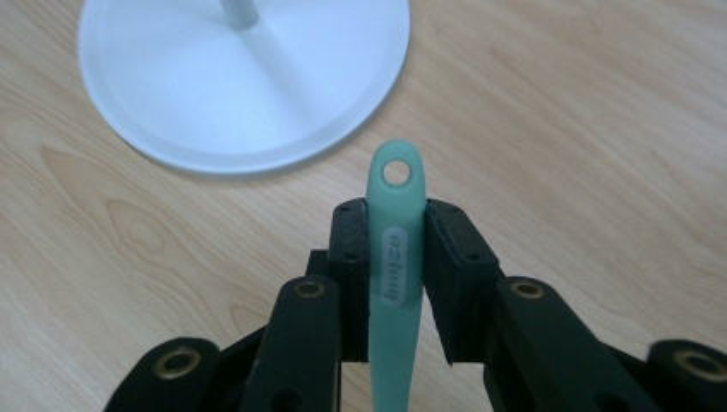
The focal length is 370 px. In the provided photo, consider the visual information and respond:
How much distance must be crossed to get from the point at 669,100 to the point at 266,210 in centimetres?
25.9

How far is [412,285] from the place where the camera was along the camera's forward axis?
0.350ft

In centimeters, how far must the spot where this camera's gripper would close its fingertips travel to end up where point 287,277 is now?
11.1

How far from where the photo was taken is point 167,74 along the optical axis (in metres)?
0.226

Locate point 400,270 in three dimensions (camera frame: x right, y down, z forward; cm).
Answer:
(1.1, 1.8, 10.5)

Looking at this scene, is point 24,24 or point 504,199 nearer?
point 504,199

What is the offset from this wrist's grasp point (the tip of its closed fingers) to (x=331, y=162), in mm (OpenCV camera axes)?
(-27, -32, 111)

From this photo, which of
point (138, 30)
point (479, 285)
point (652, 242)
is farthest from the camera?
point (138, 30)

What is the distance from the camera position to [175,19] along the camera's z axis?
236mm

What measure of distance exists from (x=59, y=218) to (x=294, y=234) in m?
0.137

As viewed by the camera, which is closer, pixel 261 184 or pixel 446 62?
pixel 261 184

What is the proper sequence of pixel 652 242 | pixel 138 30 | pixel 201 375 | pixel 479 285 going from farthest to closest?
1. pixel 138 30
2. pixel 652 242
3. pixel 479 285
4. pixel 201 375

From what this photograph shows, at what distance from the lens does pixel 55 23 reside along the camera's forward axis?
0.249 meters

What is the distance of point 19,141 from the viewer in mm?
226

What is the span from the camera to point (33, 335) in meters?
0.198

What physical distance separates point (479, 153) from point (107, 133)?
0.228m

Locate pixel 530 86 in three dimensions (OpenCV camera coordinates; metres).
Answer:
(0.107, -0.075, 0.236)

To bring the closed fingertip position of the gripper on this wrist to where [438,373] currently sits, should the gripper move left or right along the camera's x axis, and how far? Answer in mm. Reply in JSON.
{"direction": "right", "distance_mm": 30}

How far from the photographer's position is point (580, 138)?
0.744ft

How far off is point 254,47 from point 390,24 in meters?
0.086

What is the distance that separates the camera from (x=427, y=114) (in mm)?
231

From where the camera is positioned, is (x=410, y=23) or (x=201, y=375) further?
(x=410, y=23)

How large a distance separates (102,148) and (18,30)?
0.363 ft

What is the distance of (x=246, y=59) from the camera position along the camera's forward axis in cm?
22.8

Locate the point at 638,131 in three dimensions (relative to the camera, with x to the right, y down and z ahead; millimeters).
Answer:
(170, -46, 228)

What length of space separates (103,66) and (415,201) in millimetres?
231

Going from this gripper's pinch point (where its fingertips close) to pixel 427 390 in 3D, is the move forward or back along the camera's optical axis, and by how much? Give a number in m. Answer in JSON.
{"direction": "forward", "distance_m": 0.078}
